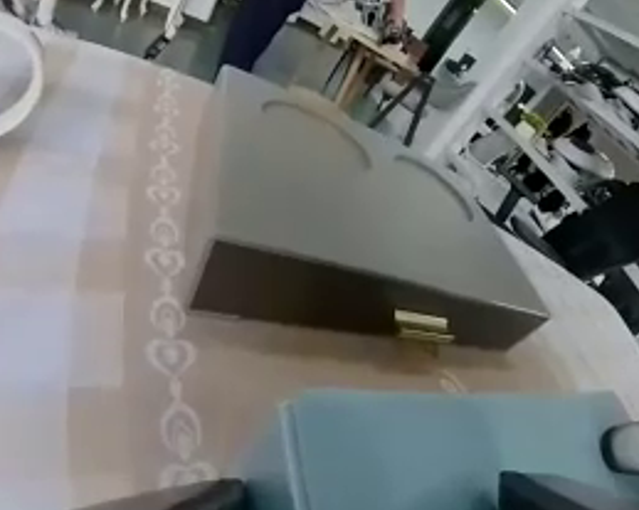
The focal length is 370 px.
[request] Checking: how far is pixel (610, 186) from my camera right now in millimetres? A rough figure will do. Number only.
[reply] 1453
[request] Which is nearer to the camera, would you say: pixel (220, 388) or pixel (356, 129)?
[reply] pixel (220, 388)
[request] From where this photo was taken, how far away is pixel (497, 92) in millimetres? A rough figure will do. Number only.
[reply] 2134
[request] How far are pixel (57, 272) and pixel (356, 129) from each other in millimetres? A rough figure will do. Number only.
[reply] 222
